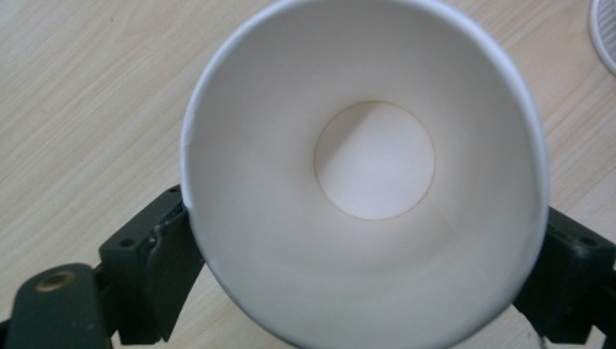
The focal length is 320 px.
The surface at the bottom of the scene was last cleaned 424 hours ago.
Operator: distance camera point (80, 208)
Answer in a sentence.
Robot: I'd estimate 7.0 inches.
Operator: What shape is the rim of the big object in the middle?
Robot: The rim is round, like a circle.
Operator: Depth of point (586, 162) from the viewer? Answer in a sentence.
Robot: Point (586, 162) sits about 5.9 inches away.
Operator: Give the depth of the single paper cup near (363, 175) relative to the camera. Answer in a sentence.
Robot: It's about 5.1 inches away.
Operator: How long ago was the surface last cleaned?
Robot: It was last cleaned 424 hours ago.
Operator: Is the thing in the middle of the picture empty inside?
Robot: Yes, it's empty.
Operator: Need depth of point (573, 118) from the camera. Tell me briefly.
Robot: 6.0 inches from the camera.
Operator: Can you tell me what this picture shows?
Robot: It shows a view down into an empty white paper cup between black gripper fingers, above a light wood-grain surface, with part of another white object in the top right corner.
